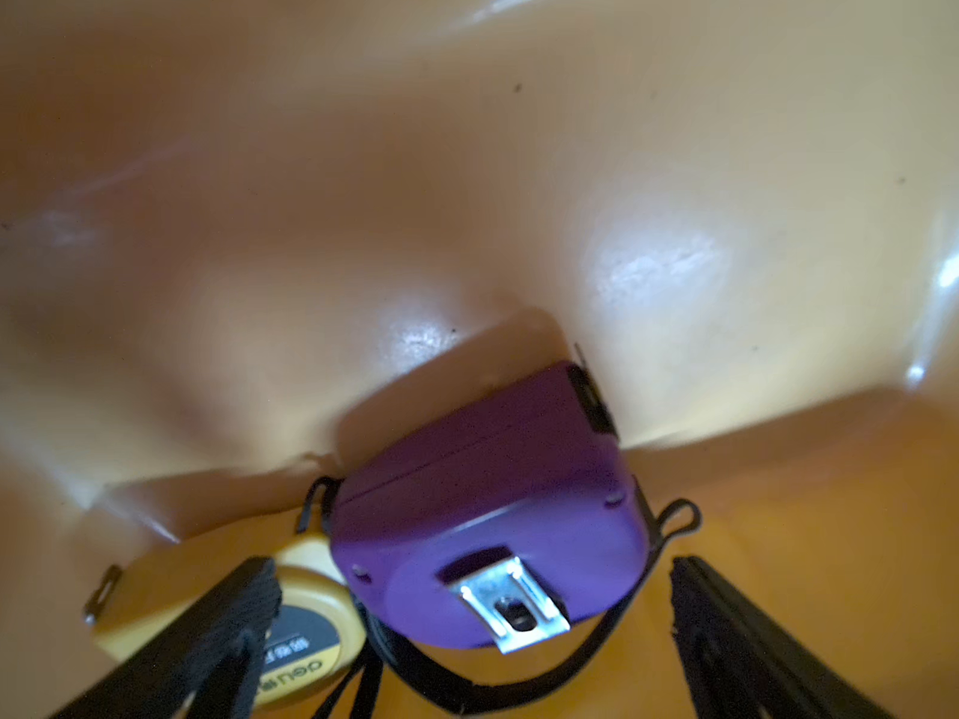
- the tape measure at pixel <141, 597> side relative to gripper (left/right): left
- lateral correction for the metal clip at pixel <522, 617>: 14mm right
